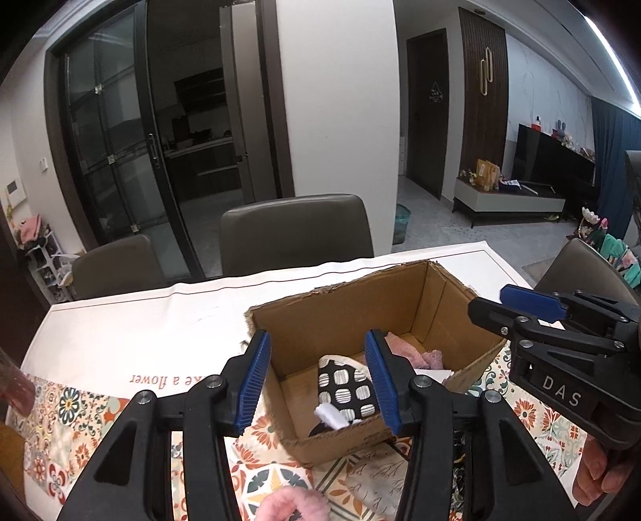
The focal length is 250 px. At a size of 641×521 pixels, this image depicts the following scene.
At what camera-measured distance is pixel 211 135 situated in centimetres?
279.9

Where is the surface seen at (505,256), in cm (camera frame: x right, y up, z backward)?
(164.2, 13.9, -169.8)

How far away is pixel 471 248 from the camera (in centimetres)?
55.5

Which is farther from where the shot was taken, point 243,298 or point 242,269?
point 242,269

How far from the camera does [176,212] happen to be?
4.248 feet

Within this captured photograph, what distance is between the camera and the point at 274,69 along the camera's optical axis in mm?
847

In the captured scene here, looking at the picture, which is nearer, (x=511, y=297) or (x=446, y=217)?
(x=511, y=297)

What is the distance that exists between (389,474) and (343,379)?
0.450 feet

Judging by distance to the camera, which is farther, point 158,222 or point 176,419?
point 158,222

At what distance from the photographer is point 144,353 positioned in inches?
14.47

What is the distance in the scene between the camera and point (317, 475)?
22.2cm

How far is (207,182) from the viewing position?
2883 mm

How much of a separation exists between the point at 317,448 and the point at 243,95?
4.897 feet

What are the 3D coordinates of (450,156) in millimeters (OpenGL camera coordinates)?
(1427, 1252, -2168)

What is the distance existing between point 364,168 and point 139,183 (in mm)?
1344

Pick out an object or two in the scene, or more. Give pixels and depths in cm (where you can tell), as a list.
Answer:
- black-and-white patterned cloth (347,391): 26.8 cm
- colourful tiled cloth (60,421)
- pink fluffy cloth (409,351)
- beige patterned cloth (381,481)
- open cardboard box (341,309): 28.4 cm
- white runner (160,321): 43.3 cm

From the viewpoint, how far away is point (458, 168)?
6.780ft

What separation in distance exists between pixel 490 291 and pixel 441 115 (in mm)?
2662
